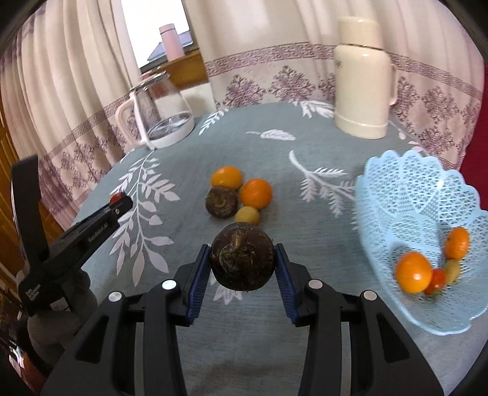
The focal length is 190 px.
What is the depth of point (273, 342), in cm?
12.2
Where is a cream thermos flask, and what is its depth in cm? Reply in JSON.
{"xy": [365, 70], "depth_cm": 21.3}
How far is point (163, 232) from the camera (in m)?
0.237
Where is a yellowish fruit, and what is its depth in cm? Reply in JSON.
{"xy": [246, 215], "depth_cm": 20.5}
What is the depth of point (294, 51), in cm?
38.9
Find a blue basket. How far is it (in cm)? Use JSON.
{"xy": [402, 186], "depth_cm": 17.3}
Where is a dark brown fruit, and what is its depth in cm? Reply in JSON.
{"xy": [241, 252], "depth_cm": 10.2}
